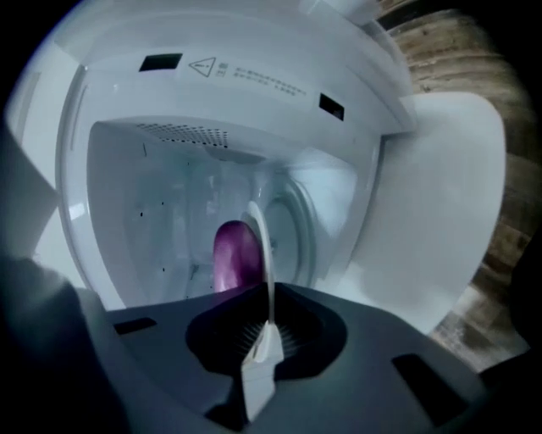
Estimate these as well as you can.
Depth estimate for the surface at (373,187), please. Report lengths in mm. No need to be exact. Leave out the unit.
98
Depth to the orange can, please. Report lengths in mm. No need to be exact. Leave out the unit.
Not found.
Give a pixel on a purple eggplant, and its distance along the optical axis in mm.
(233,255), 112 mm
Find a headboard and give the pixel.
Not in frame.
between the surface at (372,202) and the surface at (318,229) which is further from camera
surface at (318,229)
